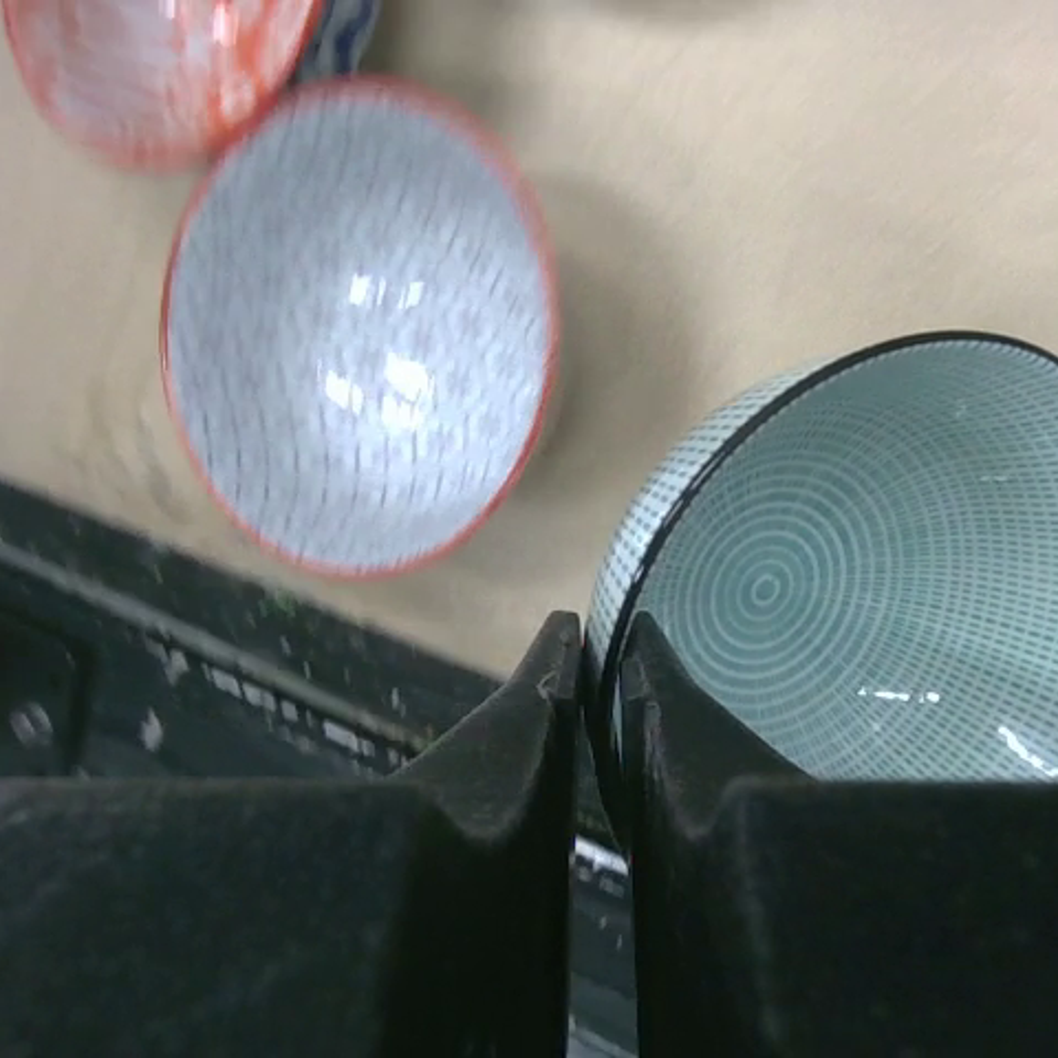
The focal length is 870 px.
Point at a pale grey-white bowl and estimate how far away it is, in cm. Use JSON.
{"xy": [358, 340], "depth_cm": 25.0}
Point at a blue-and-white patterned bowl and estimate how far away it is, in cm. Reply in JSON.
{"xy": [887, 552], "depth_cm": 17.9}
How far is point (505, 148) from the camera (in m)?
0.250
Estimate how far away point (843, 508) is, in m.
0.174
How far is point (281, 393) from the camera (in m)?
0.246
